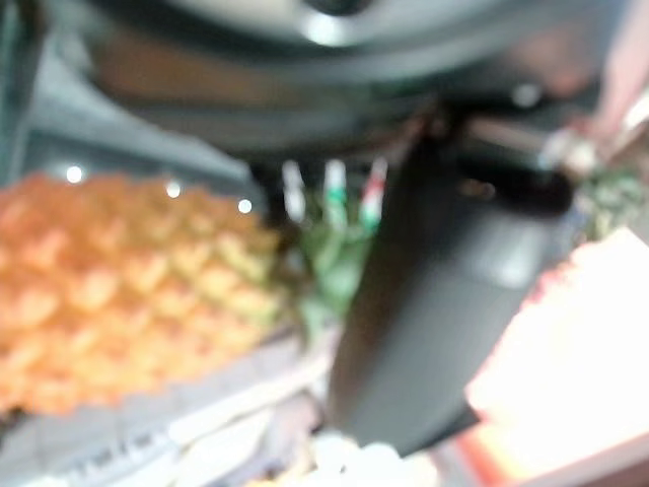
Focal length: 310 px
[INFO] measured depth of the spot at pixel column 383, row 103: 9.3 cm
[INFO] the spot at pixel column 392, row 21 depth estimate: 7.2 cm
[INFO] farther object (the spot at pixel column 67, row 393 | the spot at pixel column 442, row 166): the spot at pixel column 67, row 393
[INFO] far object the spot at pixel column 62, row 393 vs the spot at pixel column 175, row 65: the spot at pixel column 62, row 393
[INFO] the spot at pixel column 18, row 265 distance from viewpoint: 10.4 cm
